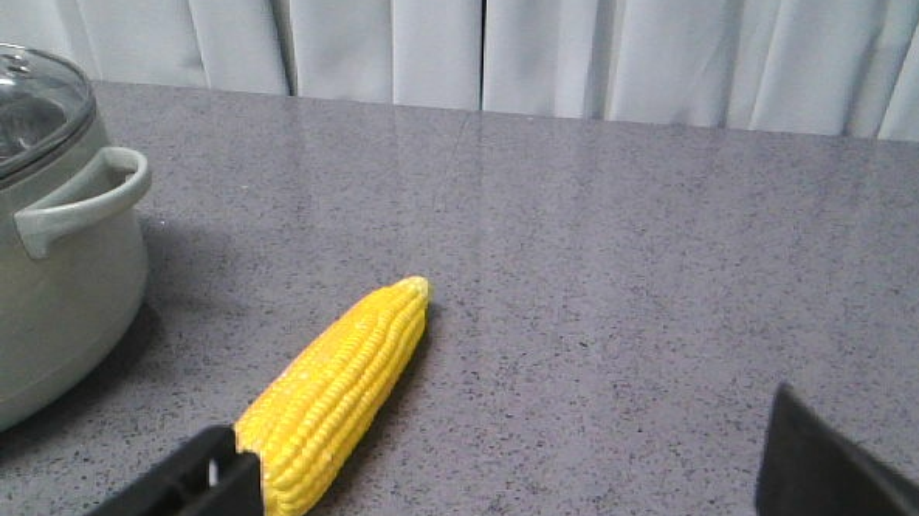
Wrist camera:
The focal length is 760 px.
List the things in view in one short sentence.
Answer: A yellow ear of corn, a grey pot with a glass lid, dark gripper fingers and a pale curtain-like backdrop are in view around a speckled grey surface.
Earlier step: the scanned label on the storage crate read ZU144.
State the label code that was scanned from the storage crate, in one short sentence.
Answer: The storage crate's label code was ZU144.
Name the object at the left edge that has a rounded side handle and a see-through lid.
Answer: A grey cooking pot
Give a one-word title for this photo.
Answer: Countertop
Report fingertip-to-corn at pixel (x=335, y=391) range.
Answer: ~26.1 centimetres.
